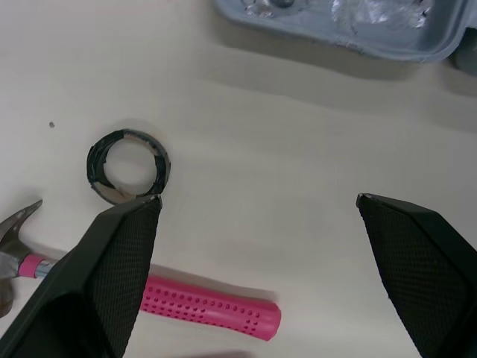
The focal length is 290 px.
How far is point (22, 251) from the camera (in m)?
0.17
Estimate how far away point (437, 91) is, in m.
0.16
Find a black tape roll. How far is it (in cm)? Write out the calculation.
Pixel: (115, 195)
Opposite edges: (87, 174), (167, 155)
Size in pixels = √((167 − 87)² + (174 − 155)²) = 82 px
True size ≈ 4.7 cm
Distance = focal length × true size / size in pixels = 290 × 4.7 / 82 = 16.6 cm
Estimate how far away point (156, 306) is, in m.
0.18
